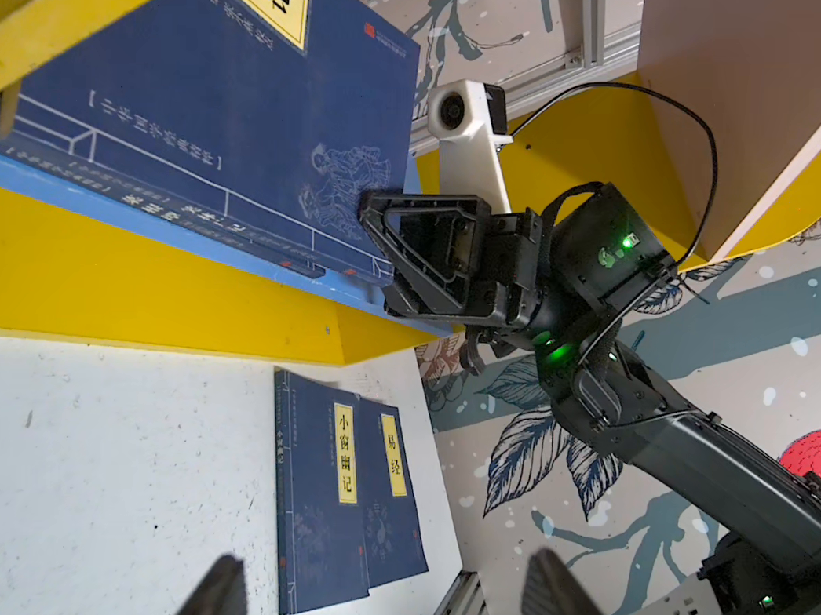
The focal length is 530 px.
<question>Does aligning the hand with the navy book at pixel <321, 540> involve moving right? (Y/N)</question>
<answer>N</answer>
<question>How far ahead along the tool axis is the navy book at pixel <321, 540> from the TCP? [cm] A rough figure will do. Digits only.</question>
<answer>26</answer>
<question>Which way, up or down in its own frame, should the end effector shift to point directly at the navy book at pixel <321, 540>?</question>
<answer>down</answer>
